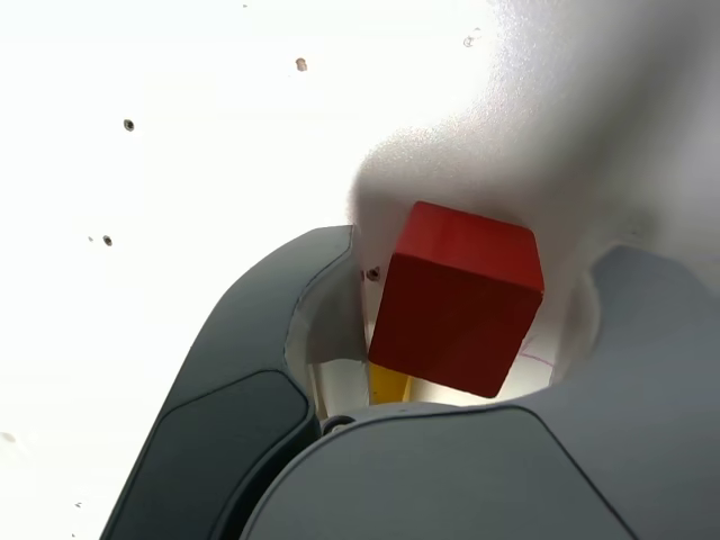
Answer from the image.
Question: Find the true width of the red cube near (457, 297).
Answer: 3.8cm

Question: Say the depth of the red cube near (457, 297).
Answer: 11.2cm

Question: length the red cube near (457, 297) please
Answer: 5.4cm

